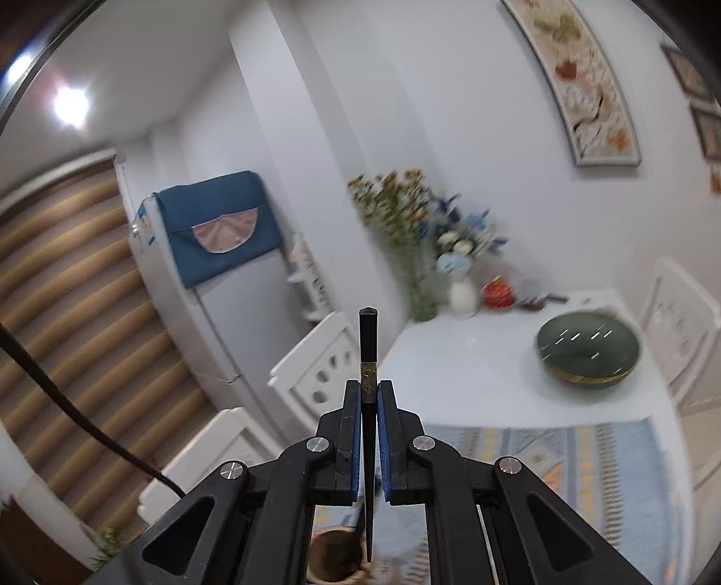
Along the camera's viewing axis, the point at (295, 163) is 81 cm out.
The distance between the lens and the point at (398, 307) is 98 cm.
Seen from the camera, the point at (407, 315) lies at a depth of 102 cm.
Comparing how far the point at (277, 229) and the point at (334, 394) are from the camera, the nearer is the point at (334, 394).
